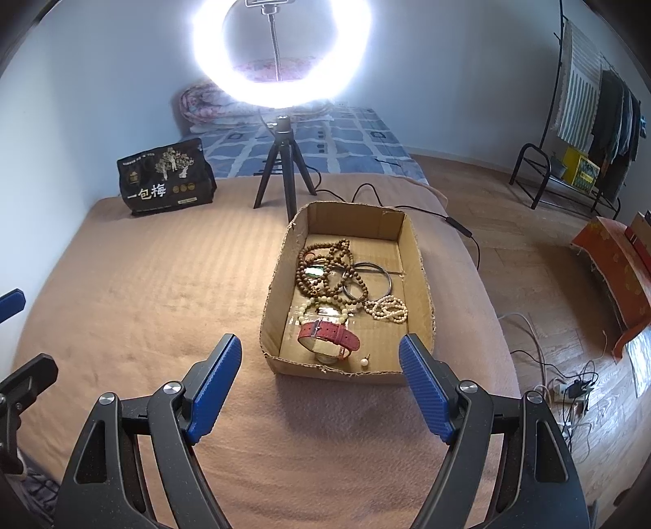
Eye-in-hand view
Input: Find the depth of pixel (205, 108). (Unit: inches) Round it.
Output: 35 in
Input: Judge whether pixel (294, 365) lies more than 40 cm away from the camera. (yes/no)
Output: no
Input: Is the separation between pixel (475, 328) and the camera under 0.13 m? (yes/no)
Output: no
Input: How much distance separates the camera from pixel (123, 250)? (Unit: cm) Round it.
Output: 42 cm
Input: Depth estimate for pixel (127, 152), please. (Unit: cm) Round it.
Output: 65 cm
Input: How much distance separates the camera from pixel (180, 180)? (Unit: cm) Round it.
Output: 47 cm
